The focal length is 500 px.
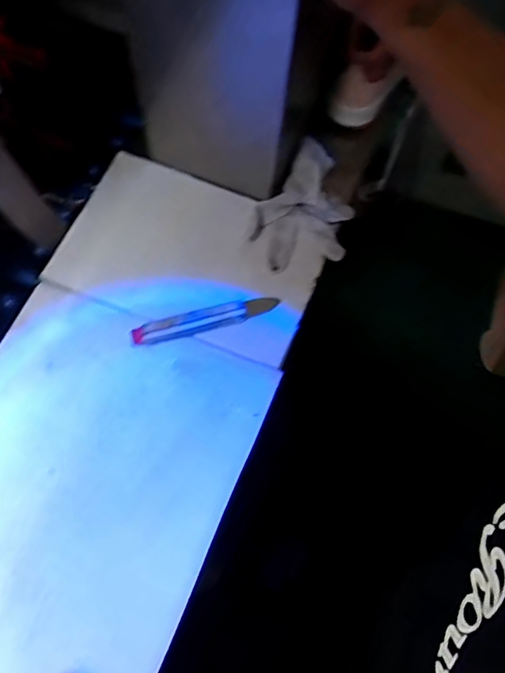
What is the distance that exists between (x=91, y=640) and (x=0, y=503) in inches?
6.05

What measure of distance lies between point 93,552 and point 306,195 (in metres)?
0.452

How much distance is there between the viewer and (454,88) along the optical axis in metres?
0.380

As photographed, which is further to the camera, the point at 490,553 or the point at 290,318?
the point at 290,318

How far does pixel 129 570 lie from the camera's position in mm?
474

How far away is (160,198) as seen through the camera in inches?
24.20

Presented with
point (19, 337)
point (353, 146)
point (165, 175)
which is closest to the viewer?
point (19, 337)

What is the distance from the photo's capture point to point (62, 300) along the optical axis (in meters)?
0.568

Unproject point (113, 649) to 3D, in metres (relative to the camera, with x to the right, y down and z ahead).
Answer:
(-0.125, 0.283, 0.448)

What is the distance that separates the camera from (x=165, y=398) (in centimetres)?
53.1

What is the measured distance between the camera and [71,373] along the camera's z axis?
20.76 inches

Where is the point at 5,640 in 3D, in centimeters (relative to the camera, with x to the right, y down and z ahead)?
(-22.2, 27.3, 44.4)

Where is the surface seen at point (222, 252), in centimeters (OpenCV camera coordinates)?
(-3.7, -10.3, 61.3)

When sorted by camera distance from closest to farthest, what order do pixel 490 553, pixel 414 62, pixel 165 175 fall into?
pixel 490 553, pixel 414 62, pixel 165 175

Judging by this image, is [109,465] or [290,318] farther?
[290,318]

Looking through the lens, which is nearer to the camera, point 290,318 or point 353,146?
point 290,318

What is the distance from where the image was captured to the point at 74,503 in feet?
1.597

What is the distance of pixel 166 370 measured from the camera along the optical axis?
0.540 m

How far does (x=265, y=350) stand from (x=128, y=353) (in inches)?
5.91

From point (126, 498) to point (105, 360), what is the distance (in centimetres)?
14.5

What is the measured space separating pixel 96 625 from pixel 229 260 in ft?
1.343

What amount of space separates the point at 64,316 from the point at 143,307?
0.287 feet

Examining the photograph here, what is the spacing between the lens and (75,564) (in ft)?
1.539
